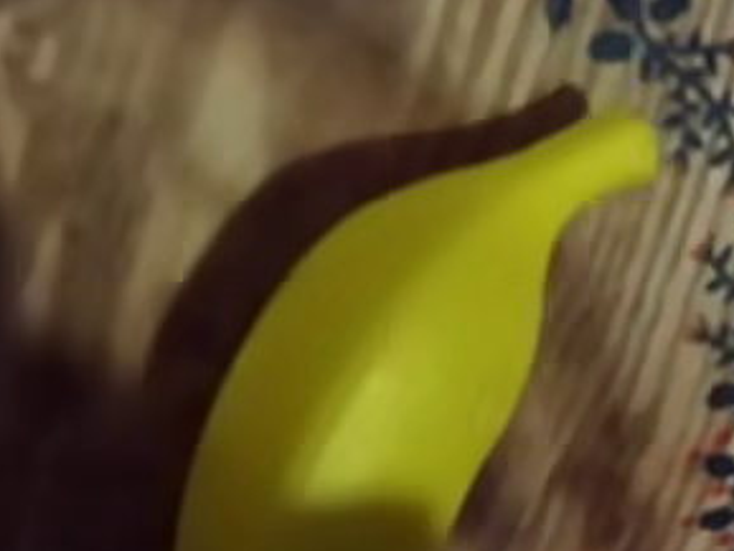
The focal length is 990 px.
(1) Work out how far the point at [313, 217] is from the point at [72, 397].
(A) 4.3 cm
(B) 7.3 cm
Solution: A
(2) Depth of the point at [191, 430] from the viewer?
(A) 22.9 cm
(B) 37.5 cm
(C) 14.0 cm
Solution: C
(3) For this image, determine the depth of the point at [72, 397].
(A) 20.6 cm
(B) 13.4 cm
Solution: B
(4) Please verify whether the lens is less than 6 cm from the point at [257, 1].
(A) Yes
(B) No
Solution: B
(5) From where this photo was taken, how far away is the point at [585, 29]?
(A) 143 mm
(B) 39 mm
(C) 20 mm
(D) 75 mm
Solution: A
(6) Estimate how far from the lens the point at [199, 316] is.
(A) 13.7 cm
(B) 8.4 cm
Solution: A
